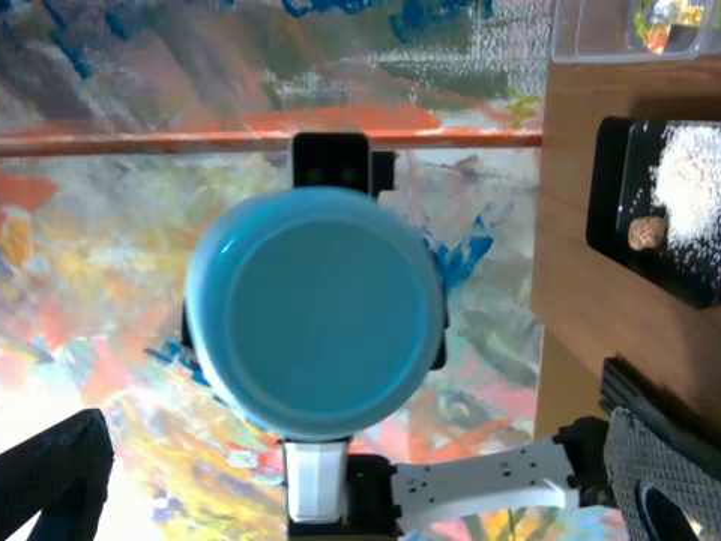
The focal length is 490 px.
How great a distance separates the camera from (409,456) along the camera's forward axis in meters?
1.234

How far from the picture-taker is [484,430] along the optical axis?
1.218 metres

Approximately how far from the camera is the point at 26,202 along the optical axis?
3.281 ft

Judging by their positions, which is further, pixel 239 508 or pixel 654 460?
pixel 239 508

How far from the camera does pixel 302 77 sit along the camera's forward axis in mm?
945

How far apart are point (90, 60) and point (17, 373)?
725 millimetres

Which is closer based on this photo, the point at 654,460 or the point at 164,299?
the point at 654,460

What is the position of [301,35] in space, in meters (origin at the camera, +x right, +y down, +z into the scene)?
(-0.113, -0.447, 0.921)

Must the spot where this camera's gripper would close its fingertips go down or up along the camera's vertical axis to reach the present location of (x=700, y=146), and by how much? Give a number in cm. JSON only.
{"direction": "up", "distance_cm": 17.2}

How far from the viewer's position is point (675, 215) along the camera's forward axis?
0.584 meters

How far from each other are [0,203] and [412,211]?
858 mm

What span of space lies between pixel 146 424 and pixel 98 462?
4.015ft

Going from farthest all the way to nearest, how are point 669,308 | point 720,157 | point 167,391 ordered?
point 167,391 → point 669,308 → point 720,157

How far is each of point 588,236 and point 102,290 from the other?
971mm

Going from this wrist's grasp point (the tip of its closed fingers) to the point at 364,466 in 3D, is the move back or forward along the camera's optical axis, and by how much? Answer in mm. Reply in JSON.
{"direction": "forward", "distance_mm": 467}

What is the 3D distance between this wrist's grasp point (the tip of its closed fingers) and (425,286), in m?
0.039

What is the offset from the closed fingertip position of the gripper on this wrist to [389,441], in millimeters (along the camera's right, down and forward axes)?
(74, 391, 1121)

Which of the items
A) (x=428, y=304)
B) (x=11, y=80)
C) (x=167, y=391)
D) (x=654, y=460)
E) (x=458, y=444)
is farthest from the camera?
(x=458, y=444)

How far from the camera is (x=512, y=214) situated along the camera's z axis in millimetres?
1044

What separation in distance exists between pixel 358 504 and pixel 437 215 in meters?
0.650

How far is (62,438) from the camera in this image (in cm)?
8.0

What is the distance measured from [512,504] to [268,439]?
799 mm

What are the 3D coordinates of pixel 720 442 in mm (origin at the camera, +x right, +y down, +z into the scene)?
(395, 189, 532)

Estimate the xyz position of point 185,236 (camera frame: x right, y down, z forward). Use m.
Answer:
(-0.371, -0.072, 1.033)

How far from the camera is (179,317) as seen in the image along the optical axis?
3.578 feet

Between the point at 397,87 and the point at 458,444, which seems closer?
the point at 397,87

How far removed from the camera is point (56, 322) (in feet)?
3.551
